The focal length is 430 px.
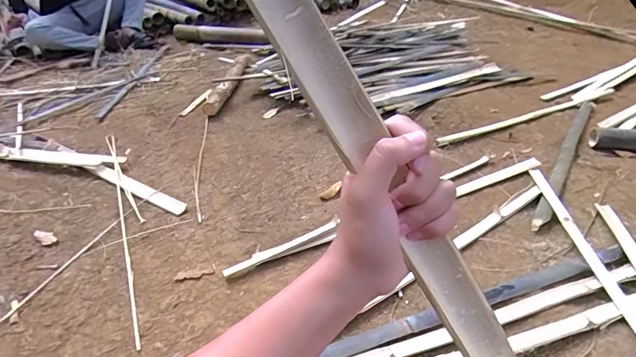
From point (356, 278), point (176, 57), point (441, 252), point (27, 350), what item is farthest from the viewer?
point (176, 57)

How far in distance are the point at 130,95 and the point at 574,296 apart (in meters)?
1.73

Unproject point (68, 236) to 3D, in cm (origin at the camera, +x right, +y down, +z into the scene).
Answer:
(-66.6, 15.6, 113.6)

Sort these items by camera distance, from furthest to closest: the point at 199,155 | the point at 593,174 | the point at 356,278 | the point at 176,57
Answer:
1. the point at 176,57
2. the point at 199,155
3. the point at 593,174
4. the point at 356,278

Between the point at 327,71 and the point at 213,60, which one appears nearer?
the point at 327,71

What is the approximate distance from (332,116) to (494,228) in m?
0.90

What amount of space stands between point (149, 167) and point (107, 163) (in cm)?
14.0

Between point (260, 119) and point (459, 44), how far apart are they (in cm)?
113.1

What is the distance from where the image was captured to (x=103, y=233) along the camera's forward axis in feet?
3.69

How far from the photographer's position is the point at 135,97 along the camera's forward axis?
1.80 meters

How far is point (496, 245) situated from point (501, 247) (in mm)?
12

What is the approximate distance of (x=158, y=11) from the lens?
2.59 meters

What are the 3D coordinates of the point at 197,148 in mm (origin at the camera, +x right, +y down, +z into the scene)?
(-423, -107, 1495)

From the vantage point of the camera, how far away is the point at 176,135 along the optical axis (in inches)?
62.95

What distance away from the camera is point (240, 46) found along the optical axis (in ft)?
7.41

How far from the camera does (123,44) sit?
88.80 inches

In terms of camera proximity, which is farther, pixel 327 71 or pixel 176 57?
pixel 176 57

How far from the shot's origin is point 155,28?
98.30 inches

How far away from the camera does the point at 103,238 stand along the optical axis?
1.11 meters

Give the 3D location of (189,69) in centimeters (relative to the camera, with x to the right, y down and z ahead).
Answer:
(-63.1, -53.5, 208.5)

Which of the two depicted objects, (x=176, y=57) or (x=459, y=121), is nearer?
(x=459, y=121)

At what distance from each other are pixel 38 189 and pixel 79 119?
1.409ft

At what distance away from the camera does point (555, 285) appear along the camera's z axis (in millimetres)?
919
